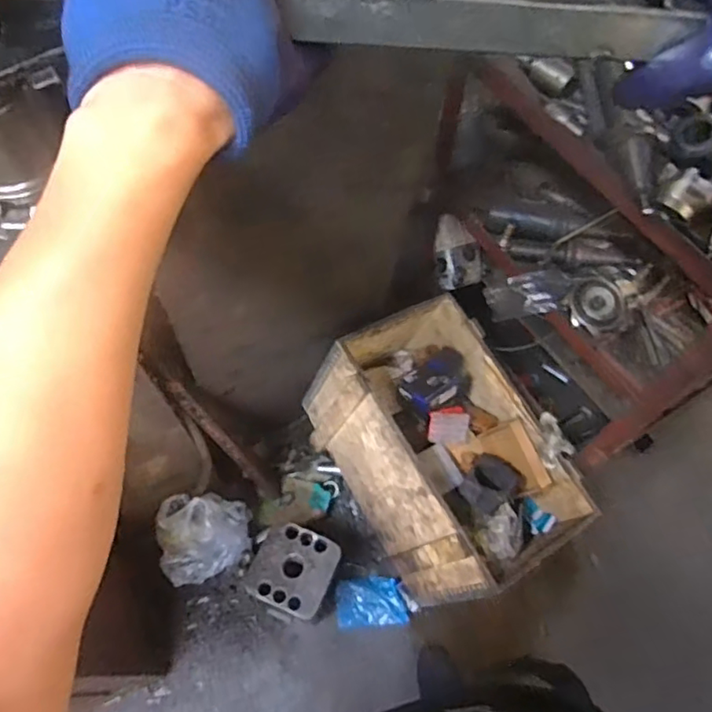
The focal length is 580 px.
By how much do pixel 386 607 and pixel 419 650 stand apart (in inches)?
4.35

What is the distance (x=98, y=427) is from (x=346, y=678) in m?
1.215

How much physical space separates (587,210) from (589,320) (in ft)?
0.809

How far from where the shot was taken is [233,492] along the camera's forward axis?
4.466ft

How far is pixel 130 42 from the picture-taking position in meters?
0.248

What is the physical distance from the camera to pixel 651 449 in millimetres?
1409

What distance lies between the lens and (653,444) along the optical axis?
4.634 ft

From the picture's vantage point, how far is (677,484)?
138.9 centimetres

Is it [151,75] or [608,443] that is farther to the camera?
[608,443]

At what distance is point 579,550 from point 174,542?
931mm

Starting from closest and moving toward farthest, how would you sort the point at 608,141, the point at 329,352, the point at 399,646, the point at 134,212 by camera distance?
1. the point at 134,212
2. the point at 608,141
3. the point at 329,352
4. the point at 399,646

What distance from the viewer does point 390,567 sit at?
1341 mm

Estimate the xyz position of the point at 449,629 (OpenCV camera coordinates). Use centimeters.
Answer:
(20.9, 61.3, 130.8)

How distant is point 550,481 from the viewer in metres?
1.127

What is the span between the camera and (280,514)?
53.56 inches

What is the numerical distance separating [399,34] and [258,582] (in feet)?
3.696

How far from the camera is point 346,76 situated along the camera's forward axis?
63.8cm

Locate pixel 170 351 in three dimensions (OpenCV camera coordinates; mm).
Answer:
(-307, -7, 963)

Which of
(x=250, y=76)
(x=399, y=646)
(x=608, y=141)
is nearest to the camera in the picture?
(x=250, y=76)

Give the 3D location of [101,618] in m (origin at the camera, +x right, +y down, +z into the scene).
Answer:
(-0.622, 0.641, 1.429)

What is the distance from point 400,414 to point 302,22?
983 millimetres
